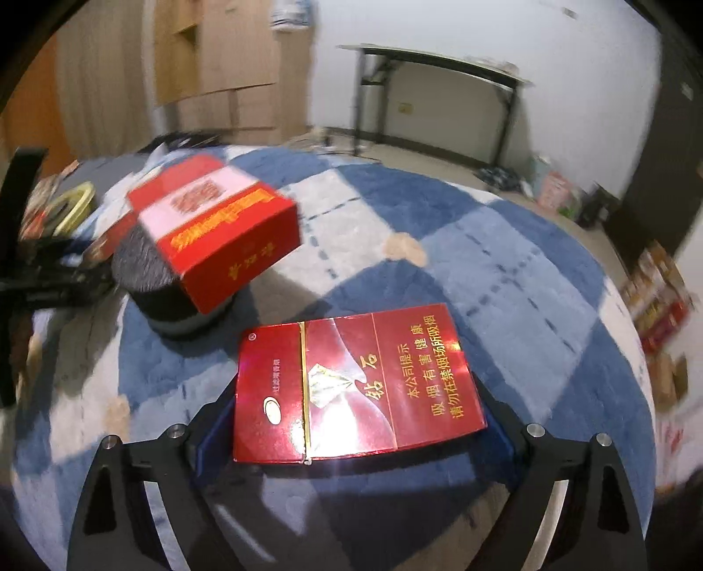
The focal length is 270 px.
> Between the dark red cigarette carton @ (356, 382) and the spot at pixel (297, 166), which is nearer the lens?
The dark red cigarette carton @ (356, 382)
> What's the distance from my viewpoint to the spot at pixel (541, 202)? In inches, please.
52.3 inches
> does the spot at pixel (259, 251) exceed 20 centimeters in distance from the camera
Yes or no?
No
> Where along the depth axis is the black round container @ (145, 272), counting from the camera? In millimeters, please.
96 millimeters
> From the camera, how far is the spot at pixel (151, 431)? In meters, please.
0.095 meters
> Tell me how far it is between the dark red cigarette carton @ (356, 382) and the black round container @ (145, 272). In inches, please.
4.1 inches
